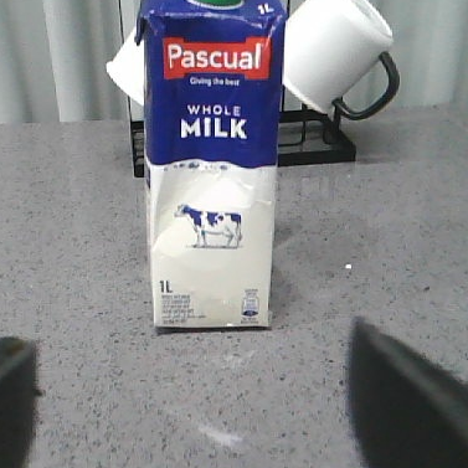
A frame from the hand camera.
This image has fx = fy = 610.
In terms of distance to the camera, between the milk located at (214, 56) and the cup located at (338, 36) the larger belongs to the cup.
